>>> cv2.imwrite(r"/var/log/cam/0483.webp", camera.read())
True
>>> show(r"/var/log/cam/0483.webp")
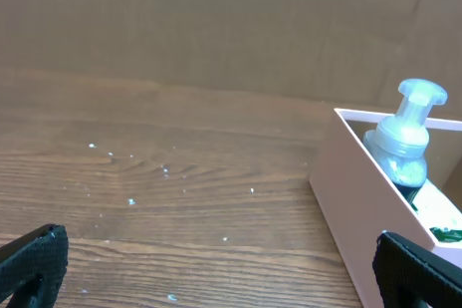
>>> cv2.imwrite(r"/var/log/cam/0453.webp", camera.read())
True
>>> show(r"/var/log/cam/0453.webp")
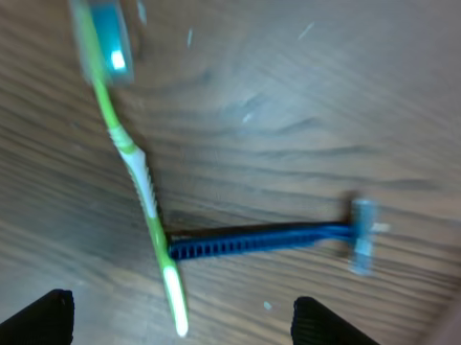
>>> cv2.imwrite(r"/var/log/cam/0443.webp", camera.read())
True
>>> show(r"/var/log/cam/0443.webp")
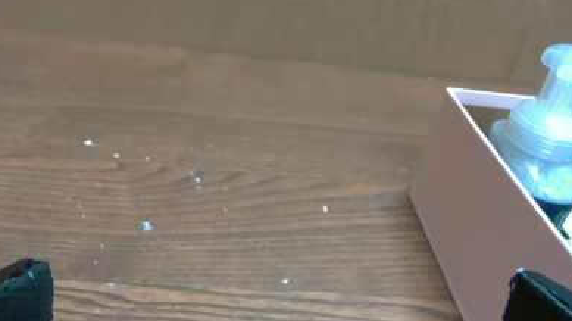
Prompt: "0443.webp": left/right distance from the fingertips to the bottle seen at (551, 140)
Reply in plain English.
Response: Roughly 15.7 centimetres to the right for the bottle seen at (551, 140).

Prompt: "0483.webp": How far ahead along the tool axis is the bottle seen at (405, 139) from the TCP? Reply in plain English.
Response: 17.1 centimetres from the fingertips.

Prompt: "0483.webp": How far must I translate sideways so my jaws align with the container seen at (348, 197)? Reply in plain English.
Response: About 12.2 centimetres to the right, I think.

